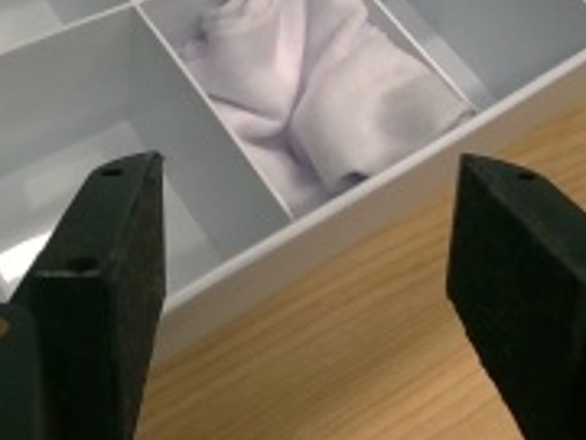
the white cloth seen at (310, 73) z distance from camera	25.2 cm
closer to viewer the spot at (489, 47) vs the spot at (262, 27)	the spot at (262, 27)
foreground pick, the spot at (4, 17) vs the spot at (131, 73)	the spot at (131, 73)
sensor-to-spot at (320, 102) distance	24.7 cm
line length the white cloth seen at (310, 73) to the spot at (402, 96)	3.3 cm
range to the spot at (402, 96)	24.5 cm
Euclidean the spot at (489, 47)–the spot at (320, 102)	10.8 cm
